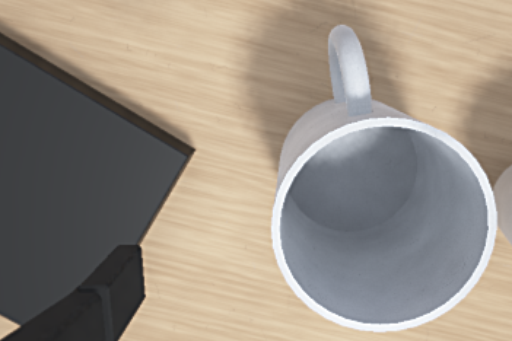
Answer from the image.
Prompt: In the tool frame, what's the up-or-down component of the offset to point x=307, y=312 from the tool axis (centimetres)?
Response: 10.7 centimeters down

Prompt: In gripper-forward terms, how far away is the mug at pixel x=377, y=207 from the tips (centimetres)?
Response: 17.0 centimeters

Prompt: How far is the mug at pixel x=377, y=207 displaced sideways from the gripper fingers (centimetres)?
Response: 3.8 centimeters right

Prompt: Which direction and how far sideways to align the fingertips with point x=307, y=312 (centimetres)?
Response: 0.3 centimeters left

